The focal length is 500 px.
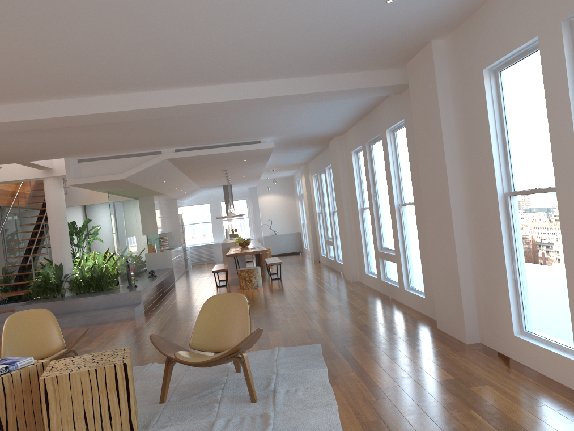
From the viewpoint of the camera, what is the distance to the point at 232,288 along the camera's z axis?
10.3 m

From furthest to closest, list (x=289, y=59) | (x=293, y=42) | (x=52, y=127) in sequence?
1. (x=52, y=127)
2. (x=289, y=59)
3. (x=293, y=42)

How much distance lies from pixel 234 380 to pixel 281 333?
1.63 metres

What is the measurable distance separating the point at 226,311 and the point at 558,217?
2.70m

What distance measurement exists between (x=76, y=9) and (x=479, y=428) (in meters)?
3.52

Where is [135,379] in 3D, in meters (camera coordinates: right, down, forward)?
(-1.41, 1.52, 4.66)

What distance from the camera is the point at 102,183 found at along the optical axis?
8476mm

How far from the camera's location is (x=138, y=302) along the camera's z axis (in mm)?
8698

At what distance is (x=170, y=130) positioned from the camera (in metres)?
6.89

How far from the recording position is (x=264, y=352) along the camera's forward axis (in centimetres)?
513

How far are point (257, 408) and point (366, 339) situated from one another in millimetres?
1861

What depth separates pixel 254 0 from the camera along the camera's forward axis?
3.32 meters

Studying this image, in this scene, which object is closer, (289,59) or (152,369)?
(289,59)

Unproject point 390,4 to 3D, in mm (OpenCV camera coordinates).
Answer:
(750, -1531, 3657)

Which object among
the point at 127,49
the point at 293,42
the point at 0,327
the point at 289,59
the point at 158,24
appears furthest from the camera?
the point at 0,327

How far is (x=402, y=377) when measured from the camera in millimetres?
3938

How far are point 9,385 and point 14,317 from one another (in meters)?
1.68

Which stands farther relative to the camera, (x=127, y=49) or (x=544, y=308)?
(x=127, y=49)

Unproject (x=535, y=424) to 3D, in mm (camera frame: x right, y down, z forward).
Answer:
(1432, 1205, 2900)

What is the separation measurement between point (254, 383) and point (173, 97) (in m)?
2.95

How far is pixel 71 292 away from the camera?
916cm

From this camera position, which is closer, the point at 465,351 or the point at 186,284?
the point at 465,351

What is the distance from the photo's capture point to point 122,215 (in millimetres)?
10985
